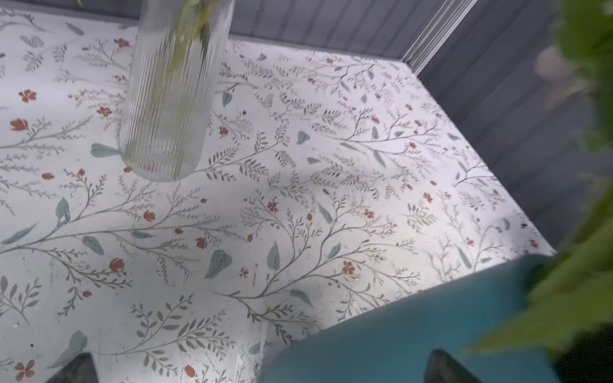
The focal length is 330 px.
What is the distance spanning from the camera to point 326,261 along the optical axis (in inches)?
14.81

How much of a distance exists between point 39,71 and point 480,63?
773 mm

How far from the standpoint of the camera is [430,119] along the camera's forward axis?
679 mm

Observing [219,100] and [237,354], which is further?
[219,100]

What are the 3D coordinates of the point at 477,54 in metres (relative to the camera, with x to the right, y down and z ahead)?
(0.346, -0.267, 0.736)

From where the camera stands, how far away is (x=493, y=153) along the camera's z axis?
728 mm

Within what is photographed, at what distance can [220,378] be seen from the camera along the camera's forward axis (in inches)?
10.36

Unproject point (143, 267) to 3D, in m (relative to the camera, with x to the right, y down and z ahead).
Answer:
(-0.143, 0.062, 0.277)

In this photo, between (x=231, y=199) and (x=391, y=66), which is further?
(x=391, y=66)

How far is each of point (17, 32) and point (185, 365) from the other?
397 millimetres

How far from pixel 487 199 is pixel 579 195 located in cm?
15.4

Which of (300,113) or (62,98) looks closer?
(62,98)

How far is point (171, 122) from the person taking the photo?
0.284 metres

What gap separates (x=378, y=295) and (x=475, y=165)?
0.382m

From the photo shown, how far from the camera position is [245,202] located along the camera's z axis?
14.47 inches

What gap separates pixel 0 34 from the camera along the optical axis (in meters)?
0.329

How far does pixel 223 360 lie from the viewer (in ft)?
0.888
